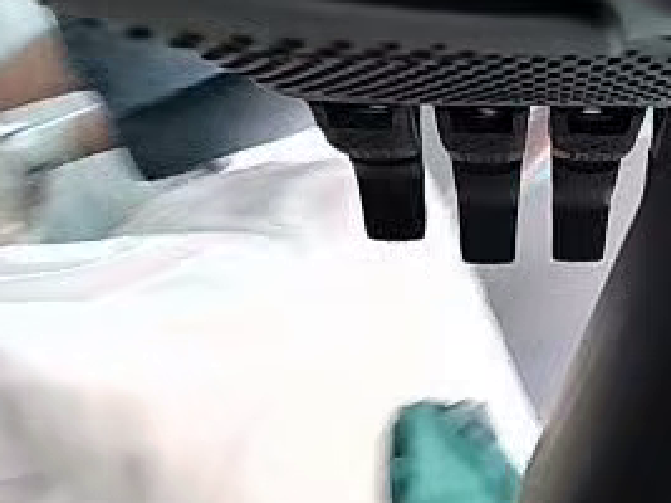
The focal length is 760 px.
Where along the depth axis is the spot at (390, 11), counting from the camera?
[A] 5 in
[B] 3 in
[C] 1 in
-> [B]
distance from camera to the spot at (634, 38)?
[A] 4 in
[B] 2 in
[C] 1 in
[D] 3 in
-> [D]
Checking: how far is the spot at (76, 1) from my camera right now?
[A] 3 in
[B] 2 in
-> [A]
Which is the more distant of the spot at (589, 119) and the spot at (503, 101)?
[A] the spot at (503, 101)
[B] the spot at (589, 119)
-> [B]
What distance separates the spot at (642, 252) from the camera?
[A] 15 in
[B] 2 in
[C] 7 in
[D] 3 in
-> [D]
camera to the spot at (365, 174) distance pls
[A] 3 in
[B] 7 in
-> [B]
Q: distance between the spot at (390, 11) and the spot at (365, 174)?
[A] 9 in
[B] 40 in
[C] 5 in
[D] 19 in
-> [C]
